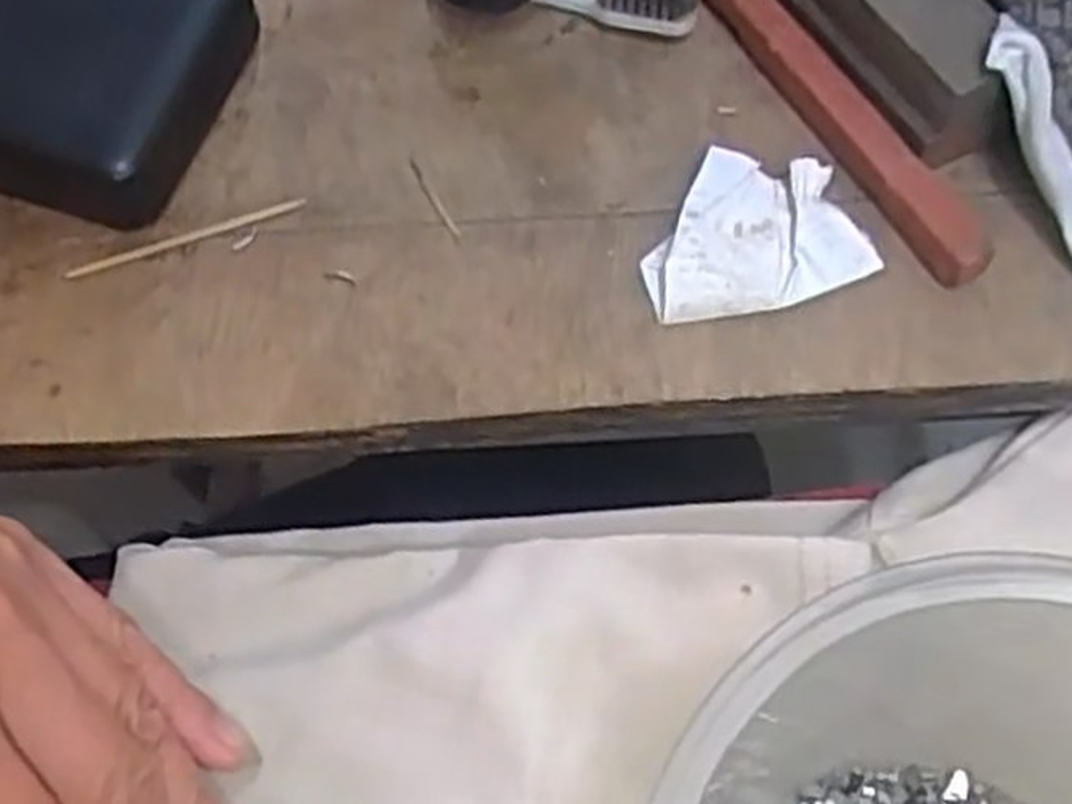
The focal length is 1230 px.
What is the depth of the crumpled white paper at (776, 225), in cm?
29.5
